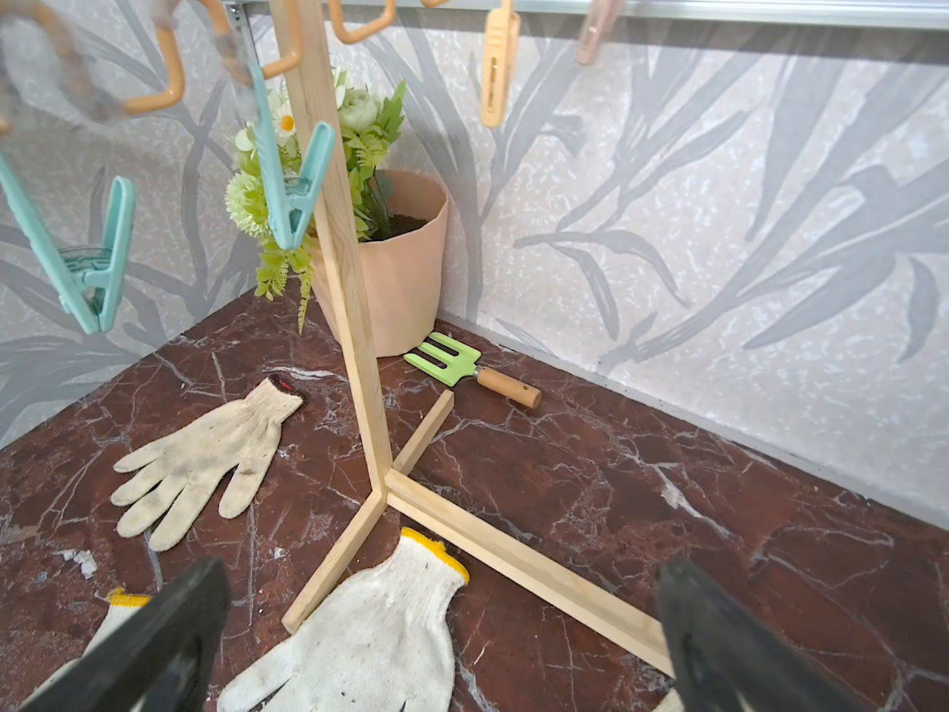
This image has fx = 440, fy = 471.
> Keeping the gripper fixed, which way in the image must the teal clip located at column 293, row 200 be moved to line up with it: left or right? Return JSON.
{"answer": "right"}
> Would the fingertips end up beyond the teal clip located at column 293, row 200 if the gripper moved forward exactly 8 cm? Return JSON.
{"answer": false}
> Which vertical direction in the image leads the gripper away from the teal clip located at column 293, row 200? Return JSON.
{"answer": "down"}
